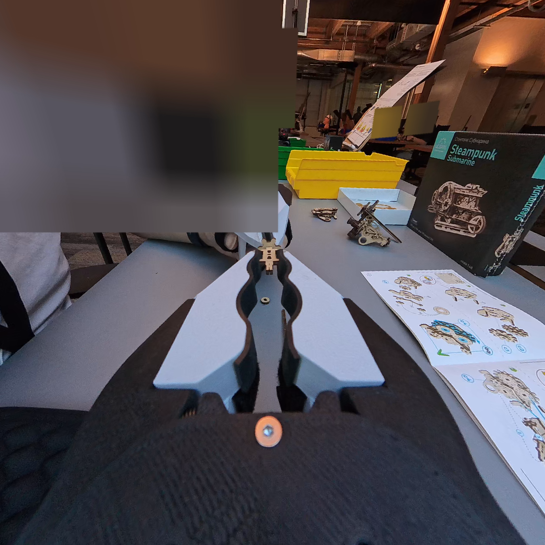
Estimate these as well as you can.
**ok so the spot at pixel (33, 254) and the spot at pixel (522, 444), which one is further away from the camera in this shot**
the spot at pixel (33, 254)

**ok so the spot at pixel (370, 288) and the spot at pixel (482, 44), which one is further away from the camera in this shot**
the spot at pixel (482, 44)

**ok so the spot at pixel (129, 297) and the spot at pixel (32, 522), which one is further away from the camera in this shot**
the spot at pixel (129, 297)

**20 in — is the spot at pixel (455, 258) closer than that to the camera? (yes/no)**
yes

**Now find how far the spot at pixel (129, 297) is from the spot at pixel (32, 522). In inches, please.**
10.1 in

